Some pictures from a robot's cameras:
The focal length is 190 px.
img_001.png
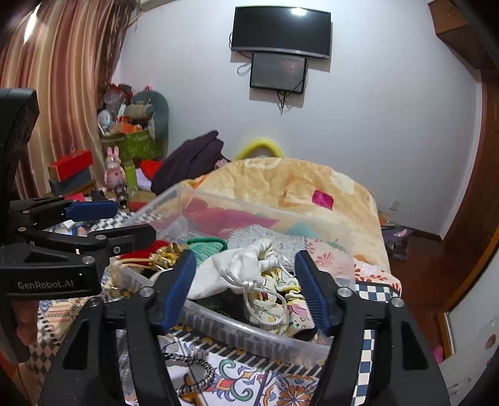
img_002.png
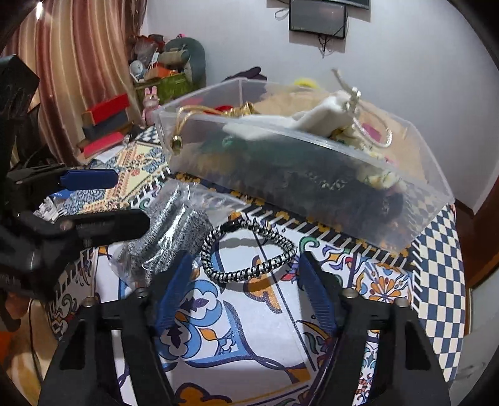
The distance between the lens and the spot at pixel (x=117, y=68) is 42.5 in.
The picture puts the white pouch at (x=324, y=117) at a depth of 4.2 in.
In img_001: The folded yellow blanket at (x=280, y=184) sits 28.3 in from the camera.
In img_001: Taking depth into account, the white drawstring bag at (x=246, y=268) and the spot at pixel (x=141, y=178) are 44.0 in apart.
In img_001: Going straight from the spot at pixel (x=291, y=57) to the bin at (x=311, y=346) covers 59.0 in.
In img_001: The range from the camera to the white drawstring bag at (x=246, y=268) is 5.3 in.
